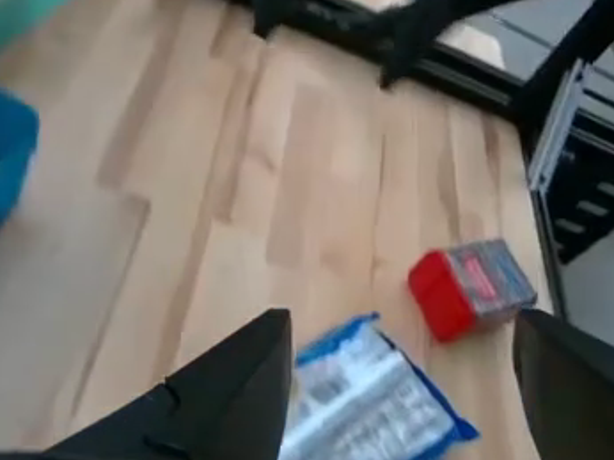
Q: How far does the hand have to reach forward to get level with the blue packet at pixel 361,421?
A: Looks like 187 millimeters.
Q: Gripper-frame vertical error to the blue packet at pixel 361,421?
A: Go 169 millimeters down.
